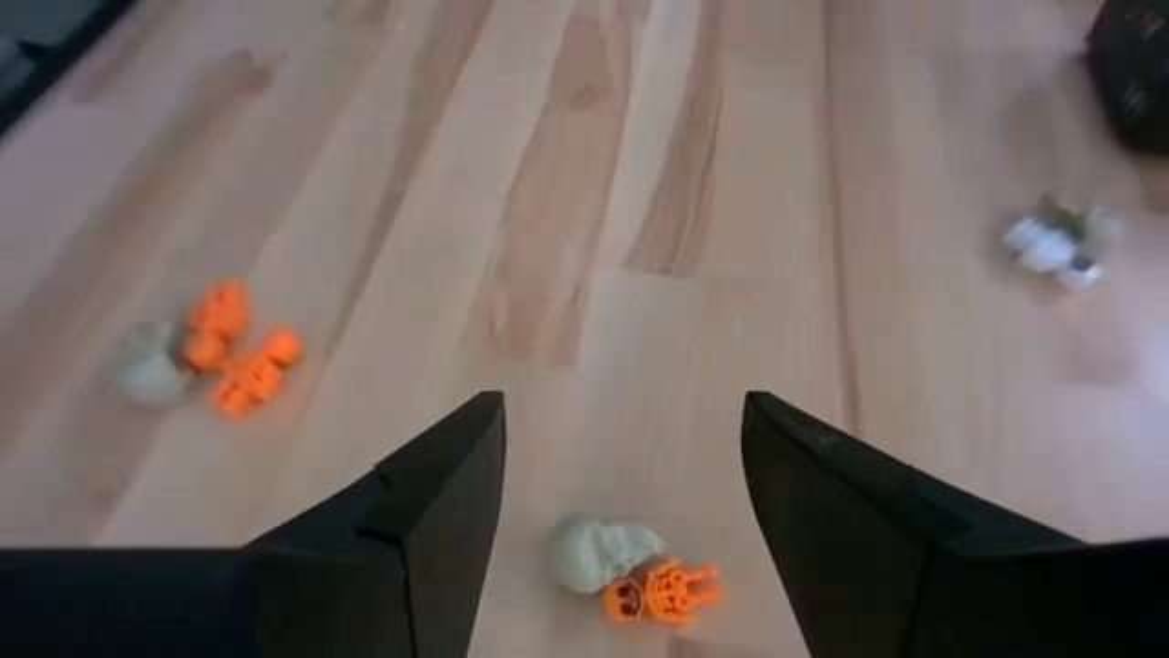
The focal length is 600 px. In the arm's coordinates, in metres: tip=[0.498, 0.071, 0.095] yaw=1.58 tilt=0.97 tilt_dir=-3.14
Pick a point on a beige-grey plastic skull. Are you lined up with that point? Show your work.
Beige-grey plastic skull: at (598, 551)
Spot straight below the gripper: (615, 540)
Gap right in the image ≈ -0.005 m
Gap up in the image ≈ -0.003 m
Image right, in the arm's axes = (cos(yaw), sin(yaw)) = (cos(1.58), sin(1.58)) = (-0.009, 1.000)
Image up, in the arm's axes = (-sin(yaw), cos(yaw)) = (-1.000, -0.009)
Move = gap right × image right + gap up × image up = -0.005 × (-0.009, 1.000) + (-0.003) × (-1.000, -0.009) = (0.003, -0.005) m
Target = tip + move = (0.498, 0.071) + (0.003, -0.005) = (0.501, 0.066) m
Distance to move = √(0.003² + (-0.005)²) = 0.006 m
Lined up (within 0.02 m)? 0.006 < 0.02, so yes
